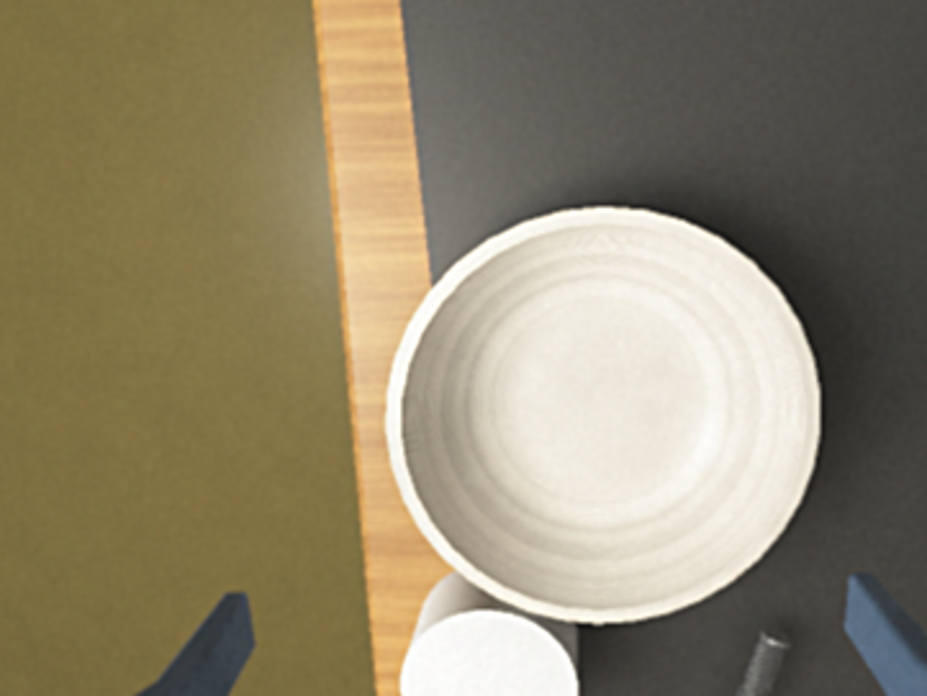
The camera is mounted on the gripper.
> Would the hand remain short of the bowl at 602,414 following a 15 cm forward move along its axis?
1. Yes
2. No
2
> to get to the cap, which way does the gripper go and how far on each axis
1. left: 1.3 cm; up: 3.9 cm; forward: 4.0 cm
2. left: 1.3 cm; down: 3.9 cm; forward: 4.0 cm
2
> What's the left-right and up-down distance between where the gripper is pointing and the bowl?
Right: 1.4 cm; up: 1.9 cm
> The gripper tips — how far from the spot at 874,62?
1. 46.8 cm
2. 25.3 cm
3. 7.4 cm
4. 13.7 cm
4
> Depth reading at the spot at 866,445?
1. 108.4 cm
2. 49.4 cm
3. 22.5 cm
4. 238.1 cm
3
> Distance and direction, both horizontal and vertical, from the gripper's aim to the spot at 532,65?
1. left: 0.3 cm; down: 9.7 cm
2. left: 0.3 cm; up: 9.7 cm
2
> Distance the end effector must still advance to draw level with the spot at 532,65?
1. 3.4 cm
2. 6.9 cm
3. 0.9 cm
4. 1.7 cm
2
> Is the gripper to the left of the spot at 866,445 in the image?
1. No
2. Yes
2
